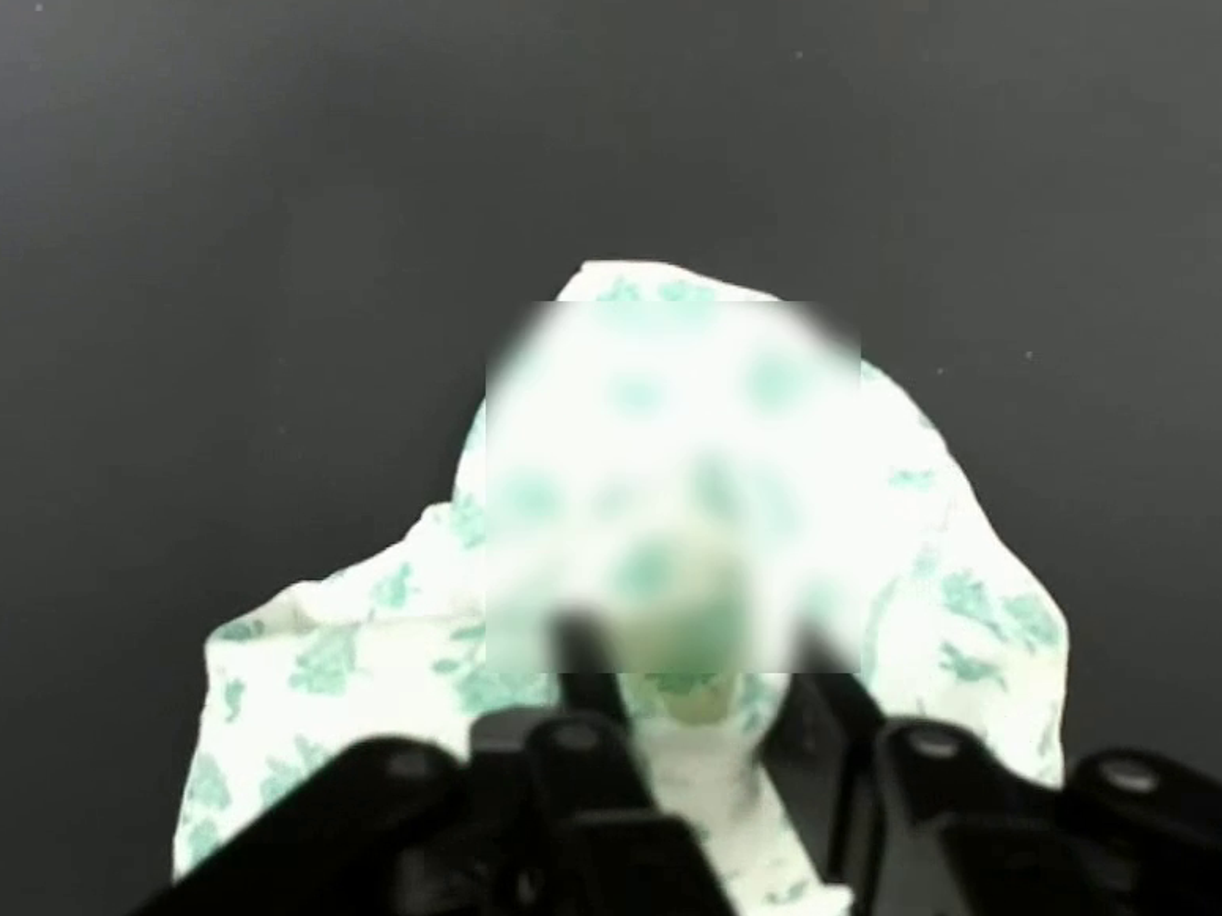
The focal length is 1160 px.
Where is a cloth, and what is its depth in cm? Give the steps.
Position in the image: (667, 440)
Endpoints: (359, 561), (1066, 643)
Apparent size = sqrt((1066 - 359)^2 + (643 - 561)^2) = 712 px
Real size ≈ 14.7 cm
Distance = focal length * real size / apparent size = 1160 * 14.7 / 712 = 23.9 cm
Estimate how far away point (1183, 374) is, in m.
0.239
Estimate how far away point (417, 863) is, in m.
0.115
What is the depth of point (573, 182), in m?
0.232
